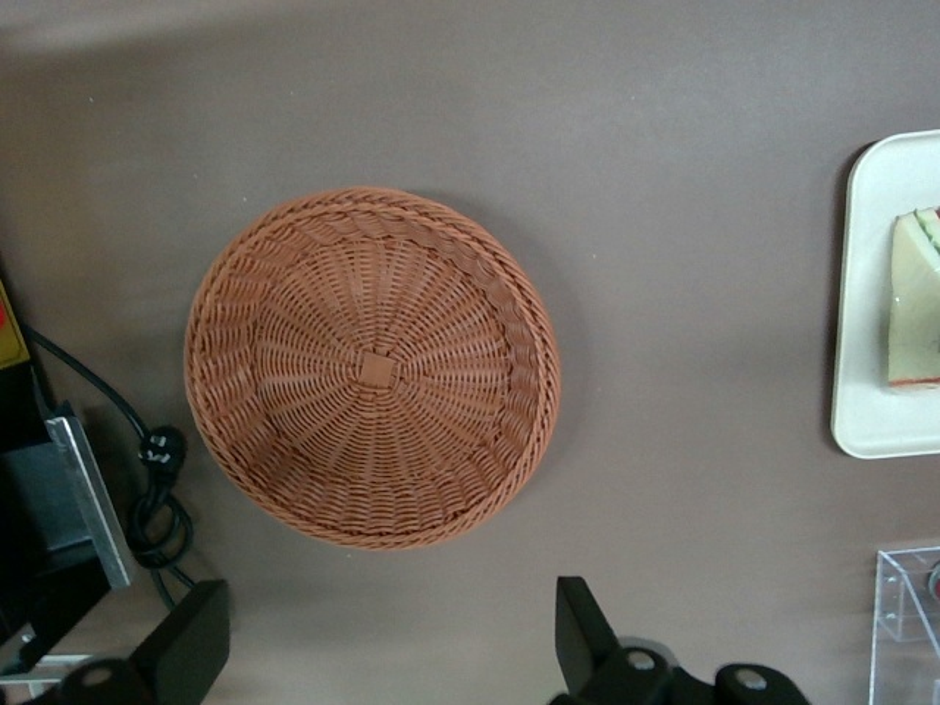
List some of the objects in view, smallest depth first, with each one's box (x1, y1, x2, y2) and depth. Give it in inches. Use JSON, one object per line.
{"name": "white rectangular plate", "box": [831, 131, 940, 458], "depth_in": 17.1}
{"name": "brown wicker basket", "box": [185, 188, 560, 549], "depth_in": 18.7}
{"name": "clear acrylic box", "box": [870, 546, 940, 705], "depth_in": 21.8}

